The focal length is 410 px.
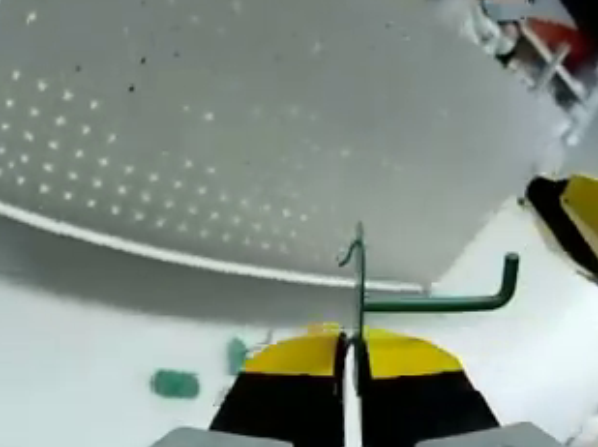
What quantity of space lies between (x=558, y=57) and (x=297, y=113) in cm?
374.5

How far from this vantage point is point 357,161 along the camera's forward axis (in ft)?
1.475

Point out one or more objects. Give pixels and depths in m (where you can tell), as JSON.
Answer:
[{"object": "green hook assembly", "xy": [440, 304]}, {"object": "white perforated mounting plate", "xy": [223, 99], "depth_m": 0.349}]

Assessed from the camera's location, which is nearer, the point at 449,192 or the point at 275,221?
the point at 275,221

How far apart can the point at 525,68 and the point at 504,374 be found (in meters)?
3.584

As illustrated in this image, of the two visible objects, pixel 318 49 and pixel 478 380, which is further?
pixel 478 380

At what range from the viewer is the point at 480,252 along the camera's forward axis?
1025 mm

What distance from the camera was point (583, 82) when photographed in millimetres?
3751

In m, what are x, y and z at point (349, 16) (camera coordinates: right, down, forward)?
(0.042, -0.181, 0.328)

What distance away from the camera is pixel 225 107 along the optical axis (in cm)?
35.5

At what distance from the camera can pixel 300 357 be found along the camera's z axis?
0.320ft

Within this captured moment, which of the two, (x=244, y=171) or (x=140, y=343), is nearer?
(x=140, y=343)

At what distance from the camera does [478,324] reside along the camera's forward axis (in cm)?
70.8

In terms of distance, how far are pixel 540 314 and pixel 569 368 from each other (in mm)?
195

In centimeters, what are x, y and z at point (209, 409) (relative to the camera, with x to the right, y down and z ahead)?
(-8.2, 17.0, 34.0)

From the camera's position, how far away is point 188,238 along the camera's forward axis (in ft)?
1.469

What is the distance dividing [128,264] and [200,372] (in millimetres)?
139

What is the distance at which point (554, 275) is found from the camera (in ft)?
3.988
